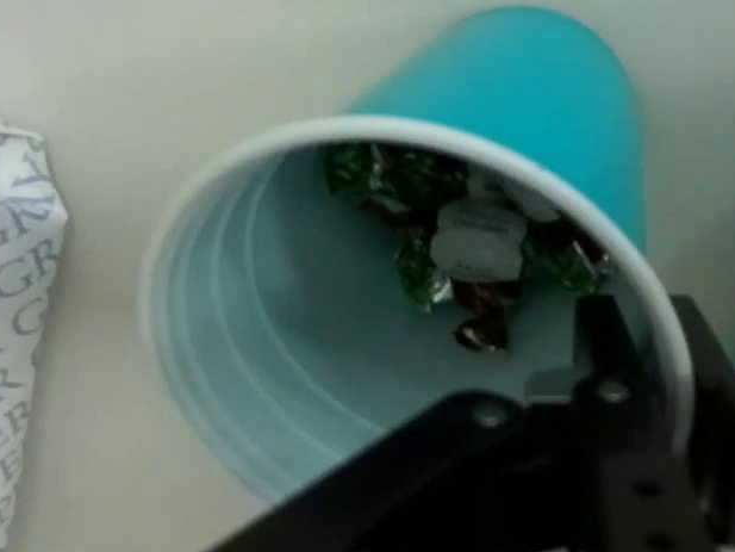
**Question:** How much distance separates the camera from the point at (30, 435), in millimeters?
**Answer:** 348

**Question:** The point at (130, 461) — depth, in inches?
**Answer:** 13.8

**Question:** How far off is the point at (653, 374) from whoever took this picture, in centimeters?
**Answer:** 14.5

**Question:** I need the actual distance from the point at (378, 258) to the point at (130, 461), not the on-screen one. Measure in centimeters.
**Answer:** 17.8

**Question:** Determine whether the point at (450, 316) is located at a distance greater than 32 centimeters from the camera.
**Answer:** Nope.

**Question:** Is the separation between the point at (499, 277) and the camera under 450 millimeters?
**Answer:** Yep.

